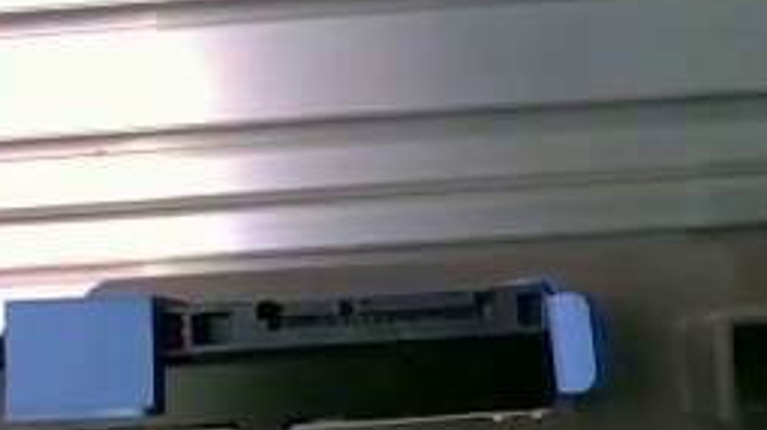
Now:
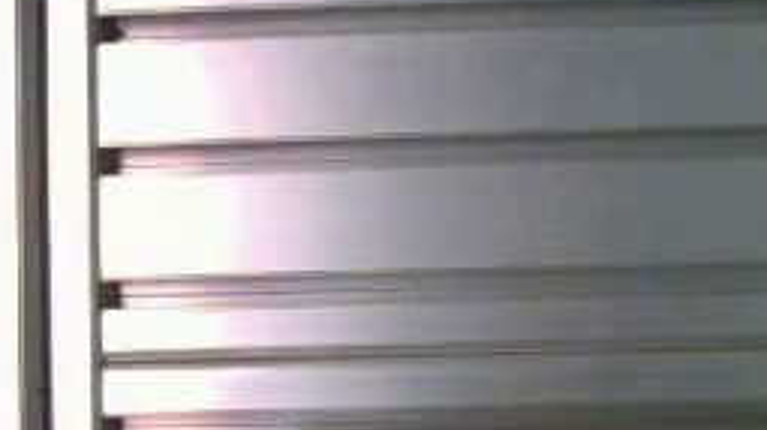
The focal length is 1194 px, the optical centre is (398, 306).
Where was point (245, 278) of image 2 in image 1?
[71, 137]
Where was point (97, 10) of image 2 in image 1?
out of view
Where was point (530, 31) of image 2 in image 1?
out of view
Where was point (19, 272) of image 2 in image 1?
out of view
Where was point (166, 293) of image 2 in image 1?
out of view
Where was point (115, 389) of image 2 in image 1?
out of view
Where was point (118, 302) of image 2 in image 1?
out of view
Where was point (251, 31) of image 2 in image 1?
out of view
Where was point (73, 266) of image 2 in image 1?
out of view
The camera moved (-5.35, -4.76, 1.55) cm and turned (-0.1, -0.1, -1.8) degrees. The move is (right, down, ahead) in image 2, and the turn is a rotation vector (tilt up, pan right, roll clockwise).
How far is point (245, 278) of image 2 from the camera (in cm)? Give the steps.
Match in image 1: (71, 137)
Lens distortion: small
With the camera's turn undone = (71, 137) rotated by (0.1, 0.1, 1.8) degrees = (79, 125)
Parallax in x = 79 - 245 = -166 px
Pixels from centre = 79 - 398 = -319 px
Depth = (focal length × move right - pixels from centre × move ahead) / parallax = (1194 × (-5.35) - (-319) × 1.55) / (-166) = (-6387.9 - (-494.45)) / (-166) = -5893.45 / (-166) = 35.5 cm
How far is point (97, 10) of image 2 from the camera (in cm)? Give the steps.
Match in image 1: out of view, so can't triangulate
Estimated depth ≈ 35.5 cm
